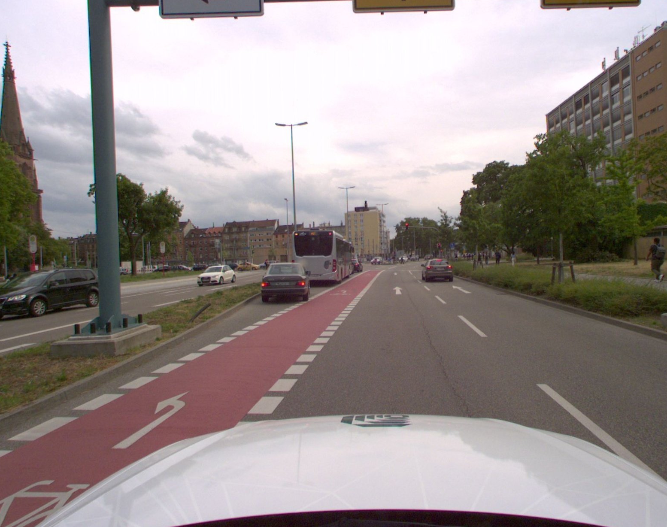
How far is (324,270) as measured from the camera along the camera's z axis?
919 inches

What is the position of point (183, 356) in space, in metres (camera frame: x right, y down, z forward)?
(-2.40, 1.48, 7.02)

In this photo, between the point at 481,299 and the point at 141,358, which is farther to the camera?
the point at 481,299

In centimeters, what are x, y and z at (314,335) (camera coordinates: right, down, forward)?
(-33, 143, 843)

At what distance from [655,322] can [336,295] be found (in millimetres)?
11845

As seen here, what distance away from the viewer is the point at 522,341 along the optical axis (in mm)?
7133

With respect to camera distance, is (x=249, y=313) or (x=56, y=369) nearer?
(x=56, y=369)

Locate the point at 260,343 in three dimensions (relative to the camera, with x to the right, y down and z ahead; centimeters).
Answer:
(-129, 144, 782)

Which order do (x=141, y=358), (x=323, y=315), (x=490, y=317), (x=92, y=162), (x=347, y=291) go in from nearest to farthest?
(x=141, y=358) → (x=92, y=162) → (x=490, y=317) → (x=323, y=315) → (x=347, y=291)

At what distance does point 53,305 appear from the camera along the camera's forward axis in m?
16.2

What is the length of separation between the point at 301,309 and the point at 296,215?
21.2 meters

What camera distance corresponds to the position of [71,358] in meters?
6.79

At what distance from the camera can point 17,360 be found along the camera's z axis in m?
6.80

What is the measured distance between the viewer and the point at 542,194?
13.2 metres

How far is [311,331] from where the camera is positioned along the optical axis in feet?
29.4

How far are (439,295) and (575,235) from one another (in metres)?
28.2

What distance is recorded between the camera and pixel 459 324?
9.29 meters

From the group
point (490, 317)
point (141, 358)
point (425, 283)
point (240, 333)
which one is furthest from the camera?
point (425, 283)

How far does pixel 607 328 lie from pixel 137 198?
47.0m

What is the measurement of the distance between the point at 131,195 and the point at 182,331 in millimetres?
41196

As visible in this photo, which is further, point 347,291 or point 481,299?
point 347,291

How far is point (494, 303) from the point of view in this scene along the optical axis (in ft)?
43.1

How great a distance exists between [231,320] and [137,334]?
11.4 feet
